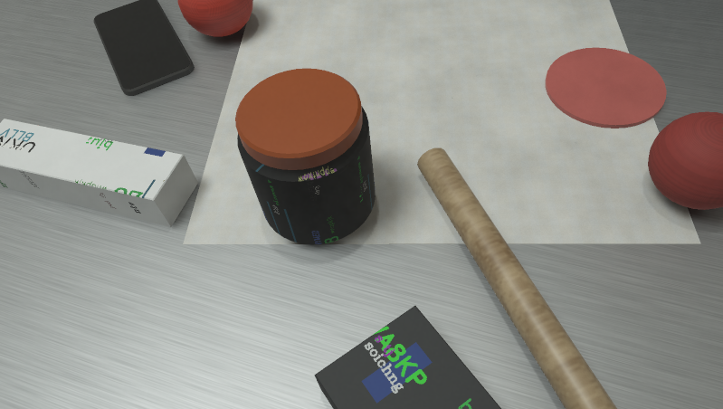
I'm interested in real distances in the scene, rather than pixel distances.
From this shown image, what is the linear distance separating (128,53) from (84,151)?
16.2cm

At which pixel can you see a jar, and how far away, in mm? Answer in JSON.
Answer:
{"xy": [308, 154], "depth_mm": 323}

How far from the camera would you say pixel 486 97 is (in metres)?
0.480

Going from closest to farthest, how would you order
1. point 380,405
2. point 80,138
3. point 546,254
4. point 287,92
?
point 380,405 → point 287,92 → point 546,254 → point 80,138

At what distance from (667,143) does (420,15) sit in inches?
11.30

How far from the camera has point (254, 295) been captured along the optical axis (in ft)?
1.253

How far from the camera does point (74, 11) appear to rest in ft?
2.018

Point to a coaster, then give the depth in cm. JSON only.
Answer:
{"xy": [605, 88], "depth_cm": 47.0}

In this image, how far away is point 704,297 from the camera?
1.160ft

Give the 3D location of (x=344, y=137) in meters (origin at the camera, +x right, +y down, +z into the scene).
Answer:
(-0.011, -0.041, 0.329)

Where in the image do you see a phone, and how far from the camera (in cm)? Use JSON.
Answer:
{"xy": [142, 46], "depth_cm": 55.2}

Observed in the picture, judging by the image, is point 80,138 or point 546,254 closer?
point 546,254

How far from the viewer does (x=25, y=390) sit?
35.4 centimetres

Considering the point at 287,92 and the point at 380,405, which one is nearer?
the point at 380,405

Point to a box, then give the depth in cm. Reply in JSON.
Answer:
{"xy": [89, 171], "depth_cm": 41.6}

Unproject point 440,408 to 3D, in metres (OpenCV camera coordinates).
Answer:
(0.044, 0.114, 0.299)

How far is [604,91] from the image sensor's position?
467 millimetres

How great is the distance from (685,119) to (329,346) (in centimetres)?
29.0

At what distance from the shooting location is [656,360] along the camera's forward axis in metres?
0.332

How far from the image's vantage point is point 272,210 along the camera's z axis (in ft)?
1.228

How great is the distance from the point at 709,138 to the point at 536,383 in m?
0.198
